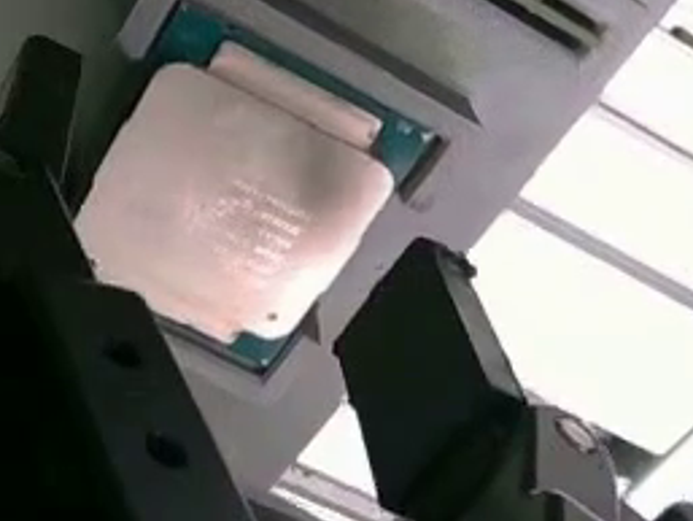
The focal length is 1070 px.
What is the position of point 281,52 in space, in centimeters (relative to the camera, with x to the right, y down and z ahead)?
(-1.0, -3.2, 16.4)

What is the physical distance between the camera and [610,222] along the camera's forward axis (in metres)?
0.207

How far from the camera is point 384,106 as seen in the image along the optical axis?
0.170 m

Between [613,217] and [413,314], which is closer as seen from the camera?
[413,314]

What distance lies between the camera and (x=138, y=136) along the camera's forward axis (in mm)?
164

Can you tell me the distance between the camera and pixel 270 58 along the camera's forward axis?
0.164 meters

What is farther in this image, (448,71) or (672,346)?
(672,346)

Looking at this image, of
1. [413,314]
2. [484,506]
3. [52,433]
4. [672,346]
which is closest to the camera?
[52,433]

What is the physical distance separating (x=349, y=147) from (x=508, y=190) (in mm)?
36

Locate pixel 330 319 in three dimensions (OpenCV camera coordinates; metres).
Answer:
(-0.003, 0.011, 0.201)

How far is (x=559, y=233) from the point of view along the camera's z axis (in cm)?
20.7

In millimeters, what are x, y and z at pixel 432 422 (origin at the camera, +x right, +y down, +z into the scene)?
(10, 19, 131)

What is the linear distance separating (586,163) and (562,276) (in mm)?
24

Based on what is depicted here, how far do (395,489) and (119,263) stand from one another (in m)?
0.069

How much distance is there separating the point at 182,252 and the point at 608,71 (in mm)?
76

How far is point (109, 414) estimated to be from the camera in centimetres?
7.6

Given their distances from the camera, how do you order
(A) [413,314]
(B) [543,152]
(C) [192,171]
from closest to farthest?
(A) [413,314]
(C) [192,171]
(B) [543,152]

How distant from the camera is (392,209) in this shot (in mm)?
190

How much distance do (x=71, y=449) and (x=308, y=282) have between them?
0.107m

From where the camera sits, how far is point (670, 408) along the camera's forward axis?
231 millimetres

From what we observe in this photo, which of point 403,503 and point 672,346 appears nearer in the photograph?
point 403,503

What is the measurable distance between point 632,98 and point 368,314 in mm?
71

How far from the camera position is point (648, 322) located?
8.62 inches
